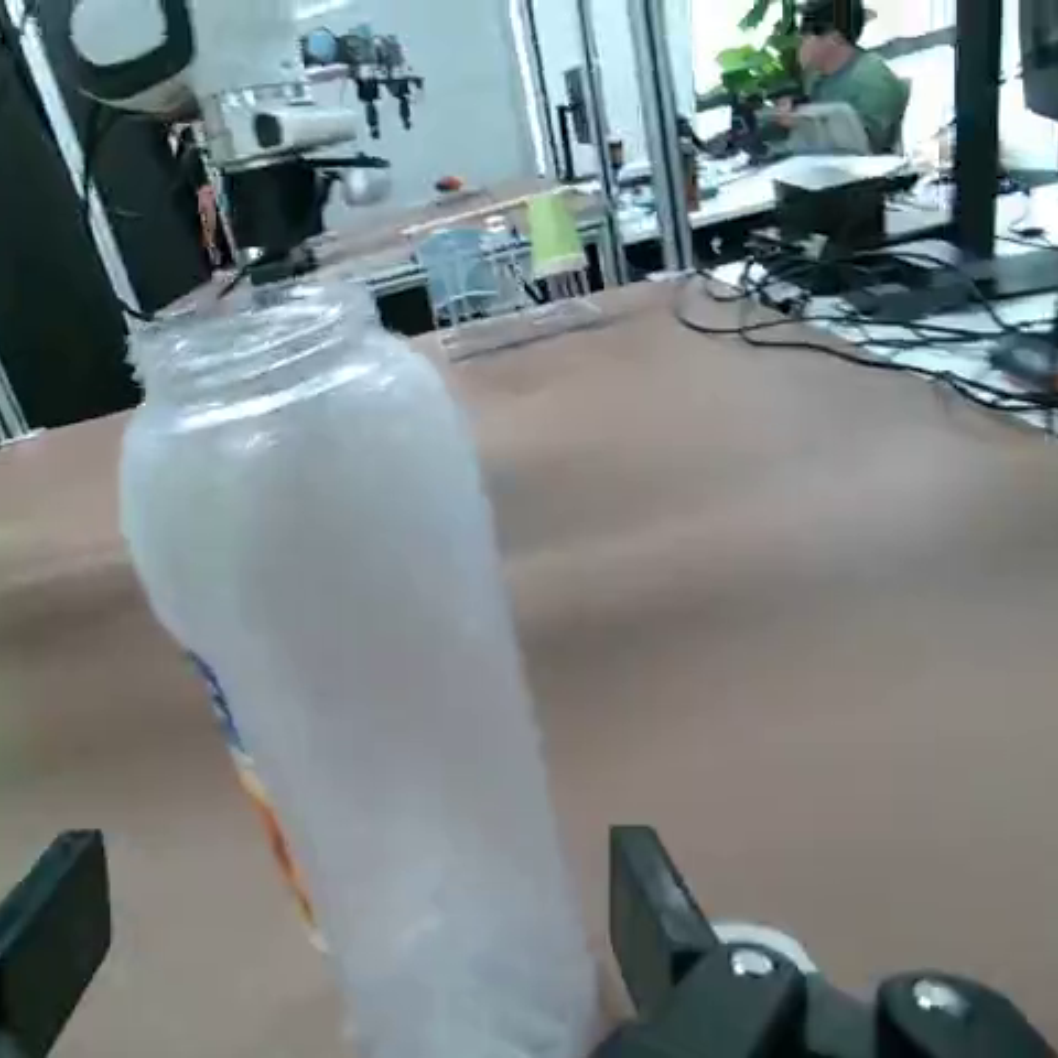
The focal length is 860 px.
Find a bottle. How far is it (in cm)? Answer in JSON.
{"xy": [309, 527], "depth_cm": 17.5}
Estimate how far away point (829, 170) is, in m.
1.11
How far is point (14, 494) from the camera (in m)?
1.08
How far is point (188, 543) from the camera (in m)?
0.18
